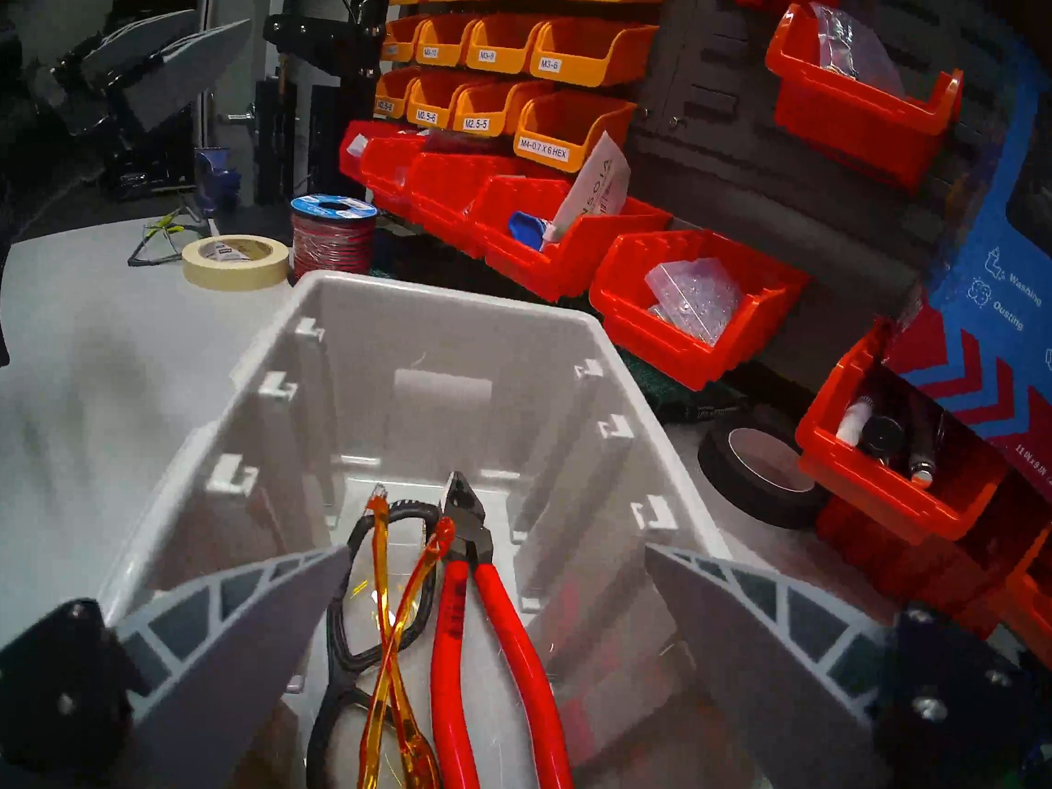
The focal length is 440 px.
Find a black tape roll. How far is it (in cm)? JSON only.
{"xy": [747, 456], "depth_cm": 35.5}
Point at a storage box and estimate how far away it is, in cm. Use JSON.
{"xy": [398, 383], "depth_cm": 21.2}
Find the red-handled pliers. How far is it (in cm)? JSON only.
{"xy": [458, 787], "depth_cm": 13.3}
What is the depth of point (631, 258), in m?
0.299
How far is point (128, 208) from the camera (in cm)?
256.4
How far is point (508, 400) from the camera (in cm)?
22.1
